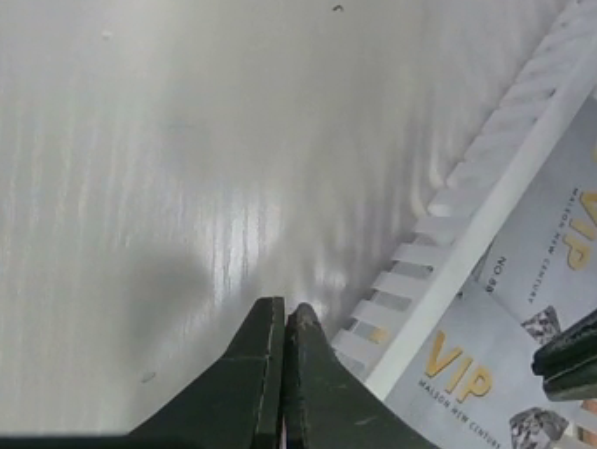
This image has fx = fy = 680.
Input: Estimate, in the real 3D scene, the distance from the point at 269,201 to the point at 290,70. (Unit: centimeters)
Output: 3.3 cm
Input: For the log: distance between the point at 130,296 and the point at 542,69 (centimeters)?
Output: 12.9 cm
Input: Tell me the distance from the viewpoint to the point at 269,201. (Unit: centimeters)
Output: 17.3 cm
